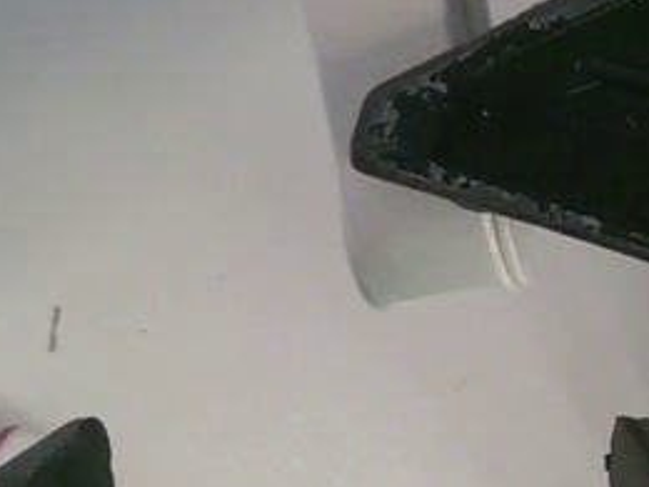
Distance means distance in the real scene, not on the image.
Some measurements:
distance from the spot at (375, 6) to the spot at (527, 176): 3.5cm
the spot at (375, 6) distance to camera: 16.4cm
the spot at (423, 193) z-depth: 15.8cm
